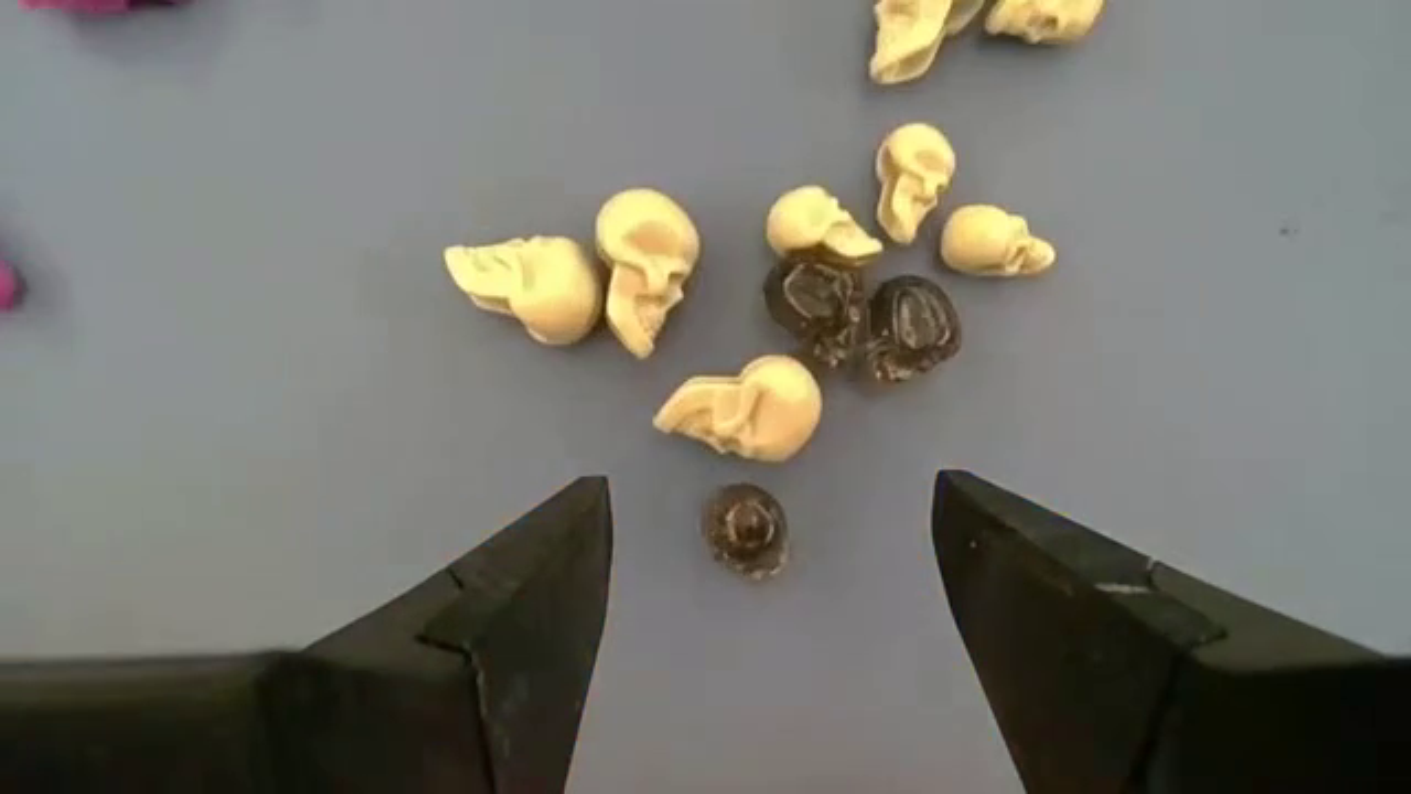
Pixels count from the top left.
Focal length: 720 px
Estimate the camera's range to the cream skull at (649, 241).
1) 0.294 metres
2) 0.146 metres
2
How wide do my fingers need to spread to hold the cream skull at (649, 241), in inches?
0.7 inches
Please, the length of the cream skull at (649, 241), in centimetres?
2.9 centimetres
